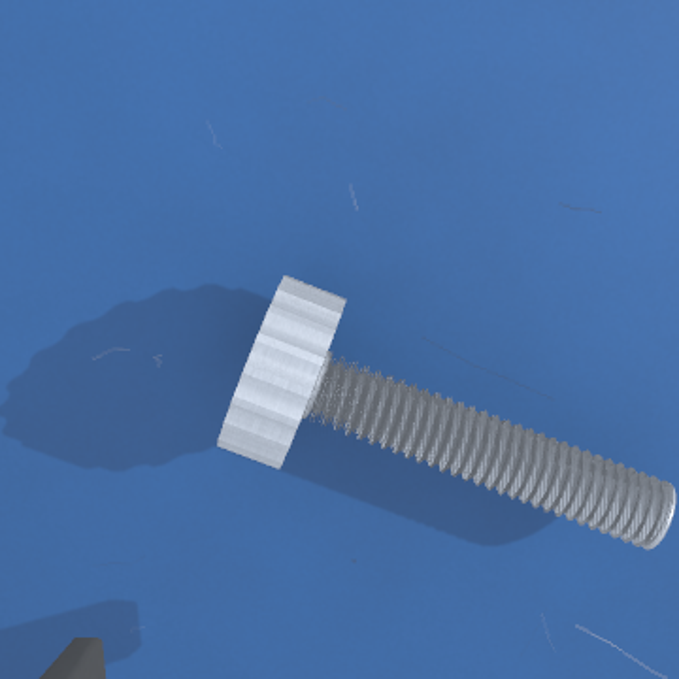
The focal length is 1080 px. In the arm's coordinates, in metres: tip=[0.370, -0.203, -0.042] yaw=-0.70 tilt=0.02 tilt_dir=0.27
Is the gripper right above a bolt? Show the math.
Bolt: pixel (423, 425)
Where the gripper would land: (431, 473)
Error right in the image ≈ -0.002 m
Error up in the image ≈ 0.013 m
Image right, in the arm's axes = (cos(yaw), sin(yaw)) = (cos(-0.70), sin(-0.70)) = (0.765, -0.644)
Image up, in the arm's axes = (-sin(yaw), cos(yaw)) = (0.644, 0.765)
Move = error right * image right + error up * image up = -0.002 * (0.765, -0.644) + 0.013 * (0.644, 0.765) = (0.007, 0.011) m
Goal = tip + move = (0.370, -0.203) + (0.007, 0.011) = (0.377, -0.192) m
Length of the move = sqrt(0.007^2 + 0.011^2) = 0.013 m
Lined up (within 0.02 m)? 0.013 < 0.02, so yes
